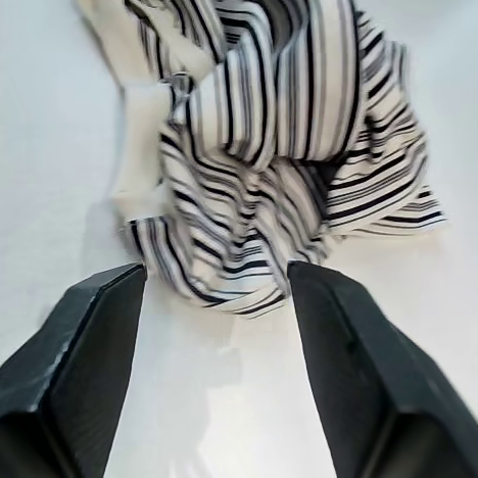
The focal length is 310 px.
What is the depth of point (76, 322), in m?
0.064
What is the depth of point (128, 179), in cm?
16.1
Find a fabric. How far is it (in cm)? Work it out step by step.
Location: (276, 145)
Edges: (123, 159), (411, 109)
Span in the image = sqrt((411 - 123)^2 + (159 - 109)^2) = 292 px
Physical span ≈ 15.6 cm
Distance = focal length * physical span / span in the image = 310 * 15.6 / 292 = 16.6 cm
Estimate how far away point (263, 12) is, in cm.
14.9
